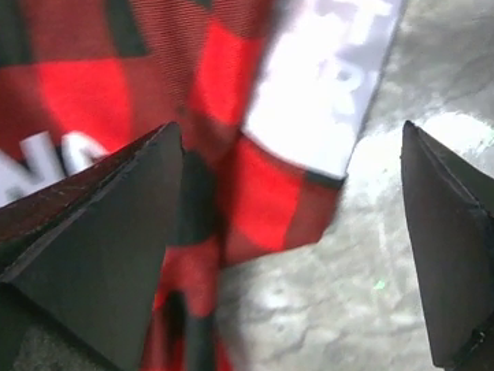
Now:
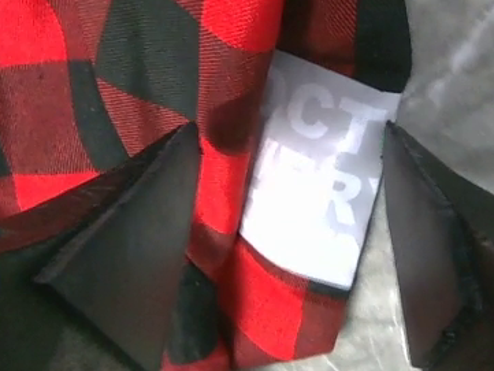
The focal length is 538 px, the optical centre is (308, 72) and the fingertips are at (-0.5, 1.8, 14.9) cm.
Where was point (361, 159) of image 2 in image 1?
[365, 51]
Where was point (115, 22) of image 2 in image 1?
out of view
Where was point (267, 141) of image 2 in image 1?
[277, 35]
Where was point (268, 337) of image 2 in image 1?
[261, 229]
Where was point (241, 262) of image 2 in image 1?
[242, 155]
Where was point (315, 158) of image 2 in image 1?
[323, 50]
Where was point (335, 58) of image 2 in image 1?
out of view
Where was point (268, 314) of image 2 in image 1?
[264, 205]
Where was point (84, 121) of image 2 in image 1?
[109, 10]
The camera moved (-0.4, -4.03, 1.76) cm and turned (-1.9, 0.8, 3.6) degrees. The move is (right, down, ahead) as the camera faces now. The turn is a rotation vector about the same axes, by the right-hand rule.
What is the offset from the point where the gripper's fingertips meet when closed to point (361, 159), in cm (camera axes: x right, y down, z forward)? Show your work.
In image 1: (365, 51)
Lens distortion: small
Corrected for the turn = (365, 51) rotated by (1.9, -0.8, -3.6) degrees = (356, 30)
Shift in y = 30 - 159 = -129 px
Pixels from centre = 30 - 72 = -42 px
Depth = (focal length * move down - pixels from centre * move ahead) / shift = (538 * (-4.03) - (-42) * 1.76) / (-129) = (-2168.14 - (-73.92)) / (-129) = -2094.22 / (-129) = 16.2 cm
Right of the camera = (x - centre x) * depth / focal length = (361 - 308) * 16.2 / 538 = 1.6 cm
Down from the camera = (y - centre y) * depth / focal length = (159 - 72) * 16.2 / 538 = 2.6 cm
Offset = (right, down, depth) - fingertips = (1.6, 2.6, 16.2) - (-0.5, 1.8, 14.9) = (2.1, 0.8, 1.3) cm
Between the fingers? maybe
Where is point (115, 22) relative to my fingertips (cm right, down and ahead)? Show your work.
In image 1: out of view, so can't triangulate
Depth ≈ 15.7 cm
Right of the camera = (x - centre x) * depth / focal length = (115 - 308) * 15.7 / 538 = -5.6 cm
Down from the camera = (y - centre y) * depth / focal length = (22 - 72) * 15.7 / 538 = -1.5 cm
Offset = (right, down, depth) - fingertips = (-5.6, -1.5, 15.7) - (-0.5, 1.8, 14.9) = (-5.1, -3.3, 0.8) cm
Between the fingers? no
